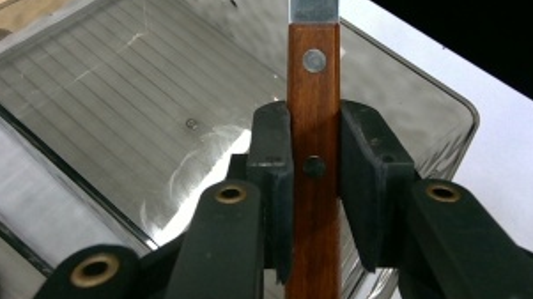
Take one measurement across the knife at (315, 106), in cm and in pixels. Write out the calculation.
True size ≈ 1.2 cm
Opposite edges: (287, 106), (339, 106)
Size in the image = 339 - 287 = 52 px
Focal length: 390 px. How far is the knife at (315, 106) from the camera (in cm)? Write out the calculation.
Depth = focal length × true size / size in the image = 390 × 1.2 / 52 = 9.0 cm
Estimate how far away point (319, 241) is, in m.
0.09
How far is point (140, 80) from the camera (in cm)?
25.8
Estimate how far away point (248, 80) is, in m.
0.27
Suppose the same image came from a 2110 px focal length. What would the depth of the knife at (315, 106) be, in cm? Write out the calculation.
Depth = focal length × true size / size in the image = 2110 × 1.2 / 52 = 48.7 cm
